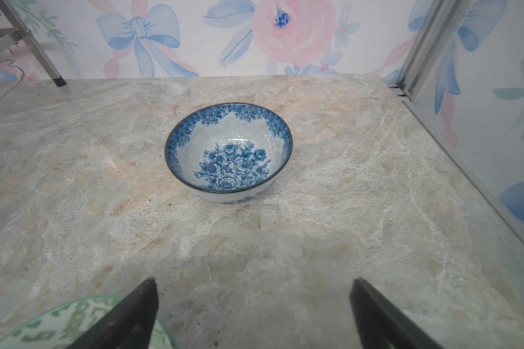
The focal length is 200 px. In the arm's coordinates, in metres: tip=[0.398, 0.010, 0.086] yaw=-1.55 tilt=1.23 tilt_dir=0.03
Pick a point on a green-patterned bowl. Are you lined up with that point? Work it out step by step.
Green-patterned bowl: at (42, 337)
Spot straight below the gripper: (253, 324)
Error right in the picture ≈ -0.110 m
Error up in the picture ≈ -0.012 m
Picture right, in the arm's axes = (cos(yaw), sin(yaw)) = (cos(-1.55), sin(-1.55)) = (0.021, -1.000)
Picture up, in the arm's axes = (-sin(yaw), cos(yaw)) = (1.000, 0.021)
Move = error right × picture right + error up × picture up = -0.110 × (0.021, -1.000) + (-0.012) × (1.000, 0.021) = (-0.014, 0.110) m
Target = tip + move = (0.398, 0.010) + (-0.014, 0.110) = (0.384, 0.120) m
Distance to move = √((-0.014)² + 0.110²) = 0.111 m
Lined up (within 0.02 m)? 0.111 ≥ 0.02, so no
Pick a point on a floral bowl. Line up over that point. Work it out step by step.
Floral bowl: at (228, 146)
Spot straight below the gripper: (253, 324)
Error right in the picture ≈ -0.030 m
Error up in the picture ≈ 0.164 m
Picture right, in the arm's axes = (cos(yaw), sin(yaw)) = (cos(-1.55), sin(-1.55)) = (0.021, -1.000)
Picture up, in the arm's axes = (-sin(yaw), cos(yaw)) = (1.000, 0.021)
Move = error right × picture right + error up × picture up = -0.030 × (0.021, -1.000) + 0.164 × (1.000, 0.021) = (0.163, 0.033) m
Target = tip + move = (0.398, 0.010) + (0.163, 0.033) = (0.561, 0.043) m
Distance to move = √(0.163² + 0.033²) = 0.166 m
Already lined up (within 0.02 m)? 0.166 ≥ 0.02, so no
